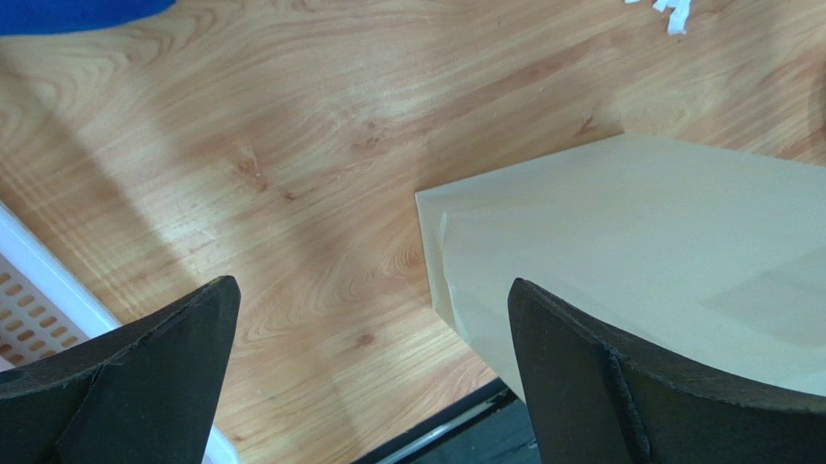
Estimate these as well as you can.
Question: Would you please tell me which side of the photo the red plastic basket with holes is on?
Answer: It's on the left, but it's white.

Question: How far do I need to slide sideways to line up with the bag seen at (x=675, y=270)? Answer in a sentence.
Answer: Measured left/right from the fingertips, the bag seen at (x=675, y=270) sits 14.2 cm to the right.

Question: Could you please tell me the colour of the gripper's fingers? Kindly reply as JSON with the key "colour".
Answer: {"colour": "black"}

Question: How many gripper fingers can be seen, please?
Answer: Two gripper fingers.

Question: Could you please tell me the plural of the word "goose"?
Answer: It's "geese".

